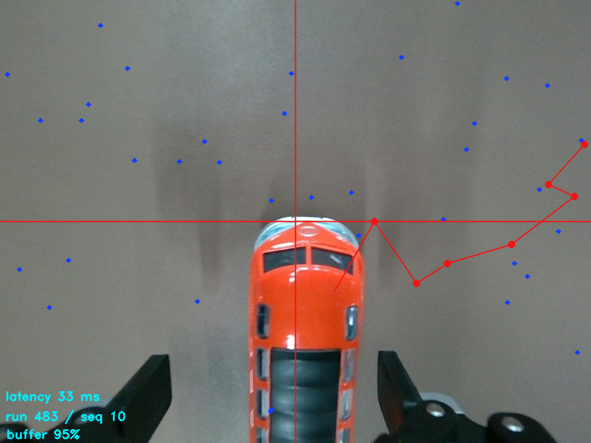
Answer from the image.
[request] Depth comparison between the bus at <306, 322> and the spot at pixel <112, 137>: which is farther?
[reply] The spot at pixel <112, 137>.
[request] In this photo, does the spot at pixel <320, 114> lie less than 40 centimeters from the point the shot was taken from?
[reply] Yes.
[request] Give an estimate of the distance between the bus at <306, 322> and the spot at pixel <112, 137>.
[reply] 12.6 centimeters.
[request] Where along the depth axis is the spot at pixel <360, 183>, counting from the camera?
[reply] 17.5 centimeters.
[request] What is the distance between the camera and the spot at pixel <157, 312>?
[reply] 18.7 centimeters.
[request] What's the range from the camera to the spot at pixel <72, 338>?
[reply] 18.9 centimeters.
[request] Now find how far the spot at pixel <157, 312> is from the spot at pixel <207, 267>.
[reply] 3.7 centimeters.
